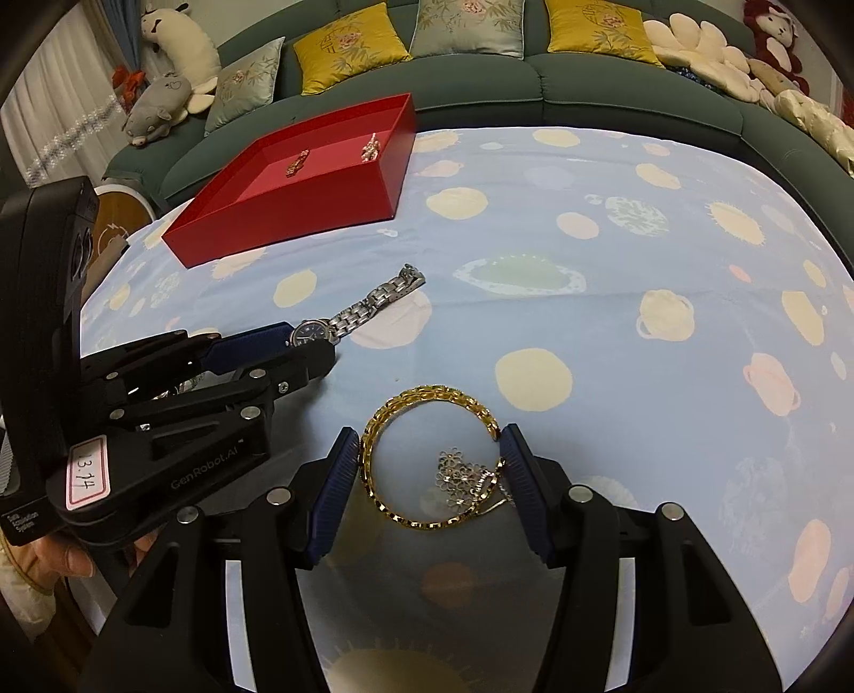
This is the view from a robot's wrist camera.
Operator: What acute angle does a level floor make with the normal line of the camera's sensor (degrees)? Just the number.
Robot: 54
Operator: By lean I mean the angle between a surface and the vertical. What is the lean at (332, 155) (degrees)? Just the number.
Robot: 89
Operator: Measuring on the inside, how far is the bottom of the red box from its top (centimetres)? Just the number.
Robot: 4.8
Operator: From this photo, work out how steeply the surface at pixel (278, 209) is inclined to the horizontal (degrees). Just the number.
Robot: 89
